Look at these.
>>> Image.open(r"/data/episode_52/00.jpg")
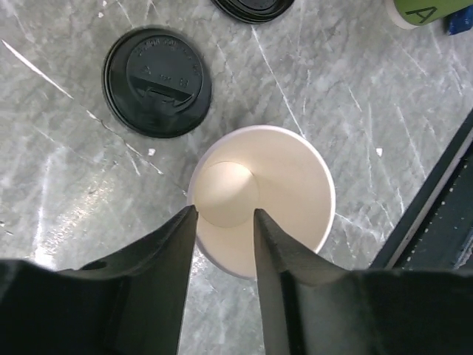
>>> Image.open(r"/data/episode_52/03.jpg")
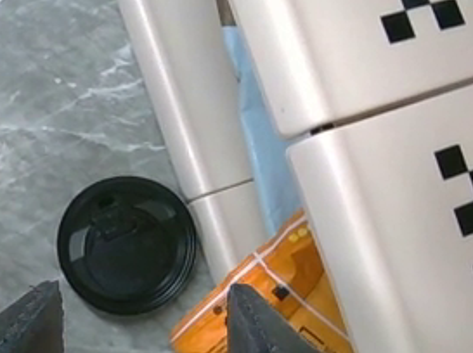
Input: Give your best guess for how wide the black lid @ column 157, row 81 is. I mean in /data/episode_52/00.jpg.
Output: 3.5 inches
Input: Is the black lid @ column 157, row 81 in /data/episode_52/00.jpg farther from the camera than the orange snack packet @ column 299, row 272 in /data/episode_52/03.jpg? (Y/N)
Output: N
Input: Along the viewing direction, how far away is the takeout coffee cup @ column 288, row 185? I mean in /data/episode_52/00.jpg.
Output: 8.7 inches
